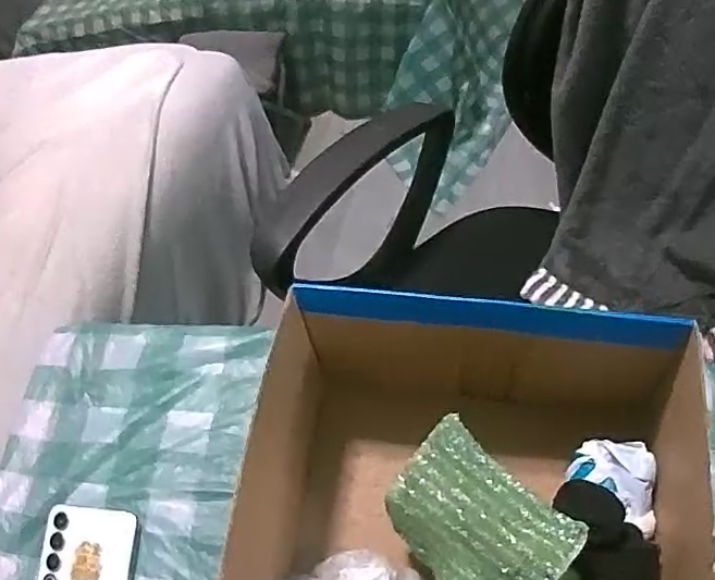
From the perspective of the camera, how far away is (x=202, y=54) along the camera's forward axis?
120.3 cm

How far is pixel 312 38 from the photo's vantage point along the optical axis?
1.511m

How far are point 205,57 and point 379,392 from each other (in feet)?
3.167

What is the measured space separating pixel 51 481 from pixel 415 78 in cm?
128.1

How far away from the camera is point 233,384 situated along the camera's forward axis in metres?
0.461

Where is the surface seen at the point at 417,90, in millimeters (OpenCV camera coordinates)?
(123, -468, 1517)

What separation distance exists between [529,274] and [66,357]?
1.662 feet

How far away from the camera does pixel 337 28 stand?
1.480m

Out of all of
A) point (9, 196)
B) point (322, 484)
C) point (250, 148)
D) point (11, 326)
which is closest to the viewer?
point (322, 484)

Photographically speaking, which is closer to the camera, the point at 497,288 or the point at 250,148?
the point at 497,288

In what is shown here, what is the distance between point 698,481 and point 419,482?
14.3cm

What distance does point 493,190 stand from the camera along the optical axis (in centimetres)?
148.9

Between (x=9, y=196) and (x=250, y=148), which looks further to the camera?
(x=250, y=148)

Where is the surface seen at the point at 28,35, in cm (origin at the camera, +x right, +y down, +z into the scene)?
(-91.3, -71.6, 157.3)

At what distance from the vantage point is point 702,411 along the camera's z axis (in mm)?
292

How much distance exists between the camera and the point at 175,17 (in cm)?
150.3

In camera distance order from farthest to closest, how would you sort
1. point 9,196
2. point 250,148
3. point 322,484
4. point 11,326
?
1. point 250,148
2. point 9,196
3. point 11,326
4. point 322,484

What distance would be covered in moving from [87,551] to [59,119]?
939mm

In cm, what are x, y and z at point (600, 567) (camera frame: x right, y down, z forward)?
(11.6, 13.4, 28.8)

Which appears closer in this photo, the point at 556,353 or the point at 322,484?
the point at 556,353

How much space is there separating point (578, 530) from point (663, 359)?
12.2 cm

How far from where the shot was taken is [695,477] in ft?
0.943

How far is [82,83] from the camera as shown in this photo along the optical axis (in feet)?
3.853
